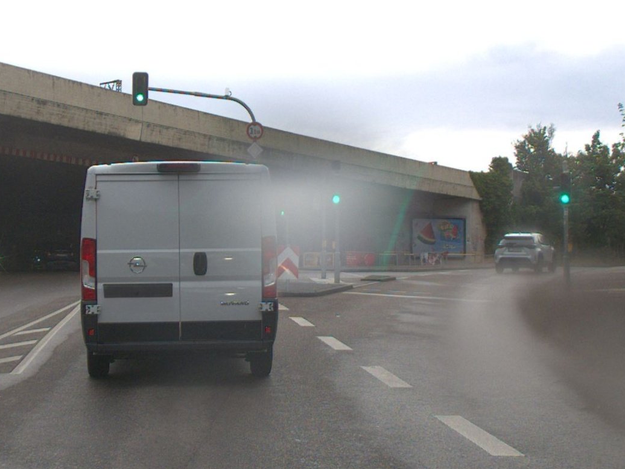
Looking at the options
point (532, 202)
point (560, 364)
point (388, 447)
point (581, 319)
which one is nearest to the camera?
point (388, 447)

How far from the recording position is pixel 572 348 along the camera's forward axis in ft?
41.1

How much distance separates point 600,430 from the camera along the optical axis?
8200mm

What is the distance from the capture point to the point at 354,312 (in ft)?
61.0

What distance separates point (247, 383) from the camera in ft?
32.6

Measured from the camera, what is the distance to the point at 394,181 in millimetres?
59027

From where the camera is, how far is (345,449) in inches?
279

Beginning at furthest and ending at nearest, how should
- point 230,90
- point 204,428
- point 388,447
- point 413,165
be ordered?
1. point 413,165
2. point 230,90
3. point 204,428
4. point 388,447

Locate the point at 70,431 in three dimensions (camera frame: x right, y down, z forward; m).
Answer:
(-1.87, 1.46, 7.43)

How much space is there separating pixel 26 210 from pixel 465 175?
3072cm

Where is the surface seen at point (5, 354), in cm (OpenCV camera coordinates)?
(-392, 146, 1219)

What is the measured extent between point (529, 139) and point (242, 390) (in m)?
70.9

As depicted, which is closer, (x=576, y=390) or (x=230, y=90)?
(x=576, y=390)

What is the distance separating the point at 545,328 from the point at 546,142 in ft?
210

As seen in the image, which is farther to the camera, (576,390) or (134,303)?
(576,390)

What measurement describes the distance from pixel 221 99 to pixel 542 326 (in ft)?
61.9

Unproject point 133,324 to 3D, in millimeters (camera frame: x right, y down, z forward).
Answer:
(-1759, 844, 9470)

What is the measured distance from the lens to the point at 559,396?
31.9ft

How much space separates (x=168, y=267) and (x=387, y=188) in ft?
175

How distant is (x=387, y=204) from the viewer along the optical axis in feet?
209

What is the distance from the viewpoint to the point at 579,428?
809 cm

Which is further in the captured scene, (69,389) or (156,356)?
(156,356)

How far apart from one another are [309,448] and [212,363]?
4.44 meters
